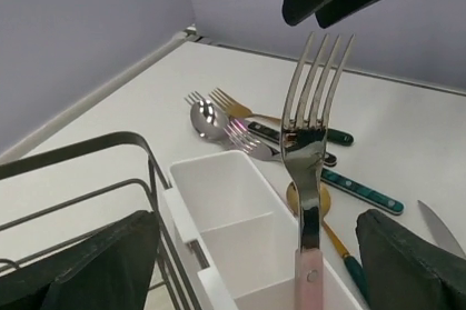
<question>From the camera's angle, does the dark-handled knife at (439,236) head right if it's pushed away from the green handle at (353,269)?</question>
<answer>Yes.</answer>
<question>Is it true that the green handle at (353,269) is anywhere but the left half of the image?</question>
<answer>Yes.</answer>
